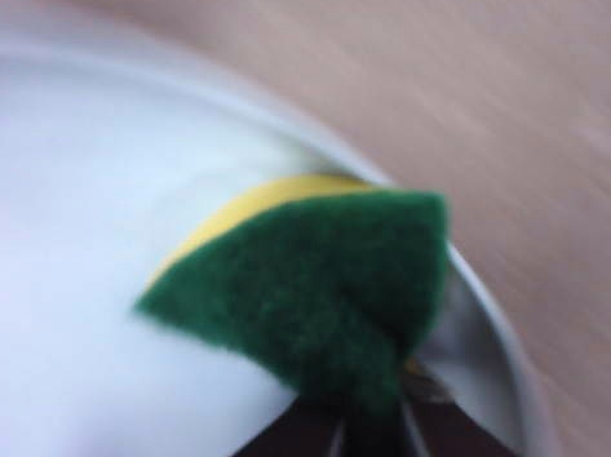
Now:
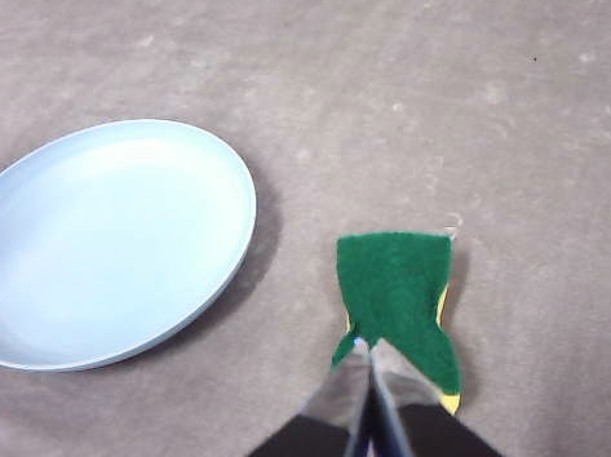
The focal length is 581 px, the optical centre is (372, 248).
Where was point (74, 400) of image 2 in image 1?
out of view
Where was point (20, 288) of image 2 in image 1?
out of view
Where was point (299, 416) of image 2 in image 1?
on the gripper
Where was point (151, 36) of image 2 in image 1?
out of view
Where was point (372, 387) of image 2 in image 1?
on the gripper
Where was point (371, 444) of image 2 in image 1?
on the gripper
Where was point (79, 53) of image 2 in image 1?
out of view
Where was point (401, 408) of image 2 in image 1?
on the gripper
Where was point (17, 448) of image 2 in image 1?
out of view
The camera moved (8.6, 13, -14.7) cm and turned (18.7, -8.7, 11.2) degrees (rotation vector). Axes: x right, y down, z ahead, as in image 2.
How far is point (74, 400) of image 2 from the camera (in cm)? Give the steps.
In image 1: out of view, so can't triangulate
Depth by eye ≈ 32.8 cm
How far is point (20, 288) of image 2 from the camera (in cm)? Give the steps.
In image 1: out of view, so can't triangulate
Depth by eye ≈ 36.7 cm
